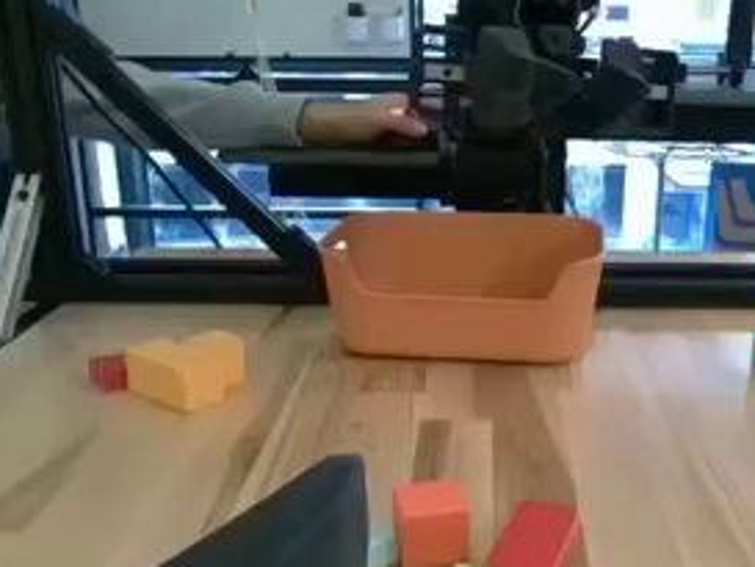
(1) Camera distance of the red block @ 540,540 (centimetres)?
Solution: ~40.4 cm
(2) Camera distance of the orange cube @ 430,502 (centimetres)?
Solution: ~40.7 cm
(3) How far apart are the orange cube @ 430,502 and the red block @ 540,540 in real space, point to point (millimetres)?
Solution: ~53 mm
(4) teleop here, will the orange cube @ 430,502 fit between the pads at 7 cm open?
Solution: Yes
